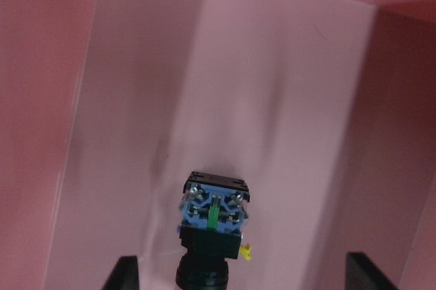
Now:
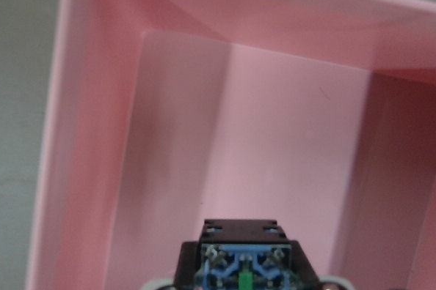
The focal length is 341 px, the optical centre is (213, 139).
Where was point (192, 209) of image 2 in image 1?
[159, 160]
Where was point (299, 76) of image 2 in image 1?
[291, 8]
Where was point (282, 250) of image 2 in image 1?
moved
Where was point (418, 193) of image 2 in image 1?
[424, 155]
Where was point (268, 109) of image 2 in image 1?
[252, 47]
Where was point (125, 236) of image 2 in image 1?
[80, 188]
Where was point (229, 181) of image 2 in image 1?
[203, 130]
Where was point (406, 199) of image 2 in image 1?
[410, 161]
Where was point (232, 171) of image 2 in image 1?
[207, 119]
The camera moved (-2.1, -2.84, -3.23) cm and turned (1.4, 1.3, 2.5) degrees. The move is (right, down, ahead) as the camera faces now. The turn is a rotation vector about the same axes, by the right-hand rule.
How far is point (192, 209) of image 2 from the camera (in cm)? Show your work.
Match in image 1: (159, 160)
Lens distortion: small
Corrected for the turn = (159, 160) rotated by (-1.4, -1.3, -2.5) degrees = (152, 171)
Disparity in x = 152 - 192 = -40 px
Pixels from centre = 152 - 213 = -61 px
Depth = (focal length × move right - pixels from centre × move ahead) / disparity = (341 × (-2.1) - (-61) × (-3.23)) / (-40) = (-716.1 - 197.03) / (-40) = -913.13 / (-40) = 22.8 cm
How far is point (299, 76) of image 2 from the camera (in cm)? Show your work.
Match in image 1: (291, 8)
Lens distortion: small
Corrected for the turn = (291, 8) rotated by (-1.4, -1.3, -2.5) degrees = (277, 15)
Disparity in y = 15 - 76 = -61 px
Pixels from centre = 15 - 139 = -124 px
Depth = (focal length × move down - pixels from centre × move ahead) / disparity = (341 × (-2.84) - (-124) × (-3.23)) / (-61) = (-968.44 - 400.52) / (-61) = -1368.96 / (-61) = 22.4 cm
